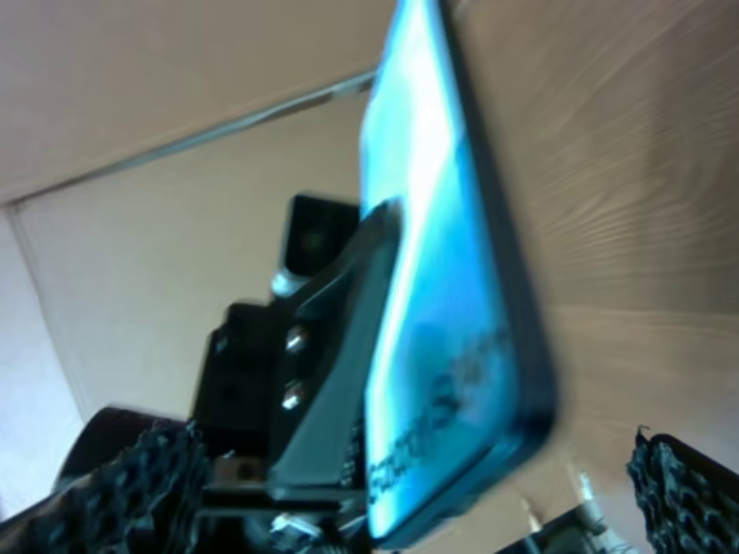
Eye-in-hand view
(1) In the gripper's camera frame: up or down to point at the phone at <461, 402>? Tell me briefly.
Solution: Up in the wrist-cam view.
